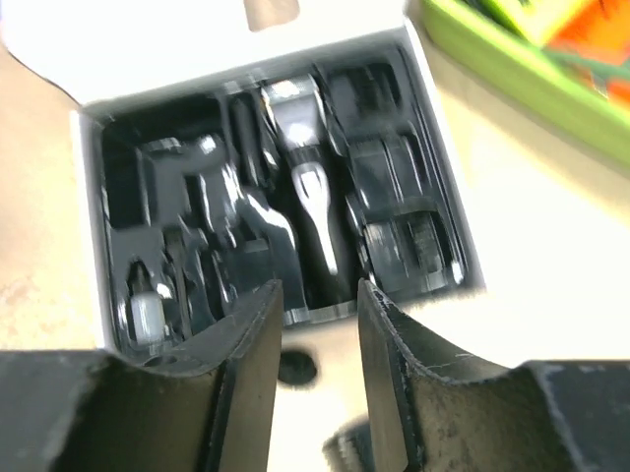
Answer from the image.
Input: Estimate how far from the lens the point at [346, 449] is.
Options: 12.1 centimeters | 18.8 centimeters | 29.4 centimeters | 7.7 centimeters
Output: 29.4 centimeters
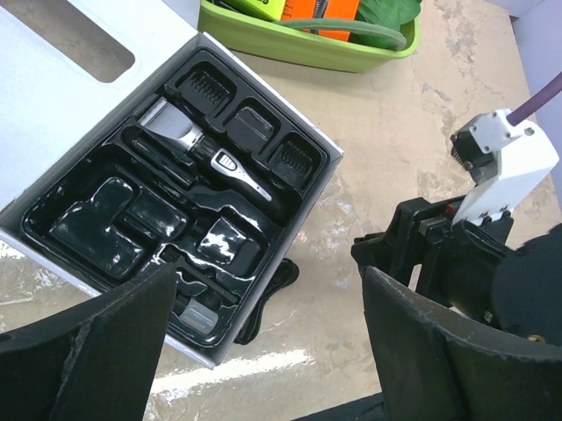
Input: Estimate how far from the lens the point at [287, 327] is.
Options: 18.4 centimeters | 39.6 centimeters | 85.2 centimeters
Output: 39.6 centimeters
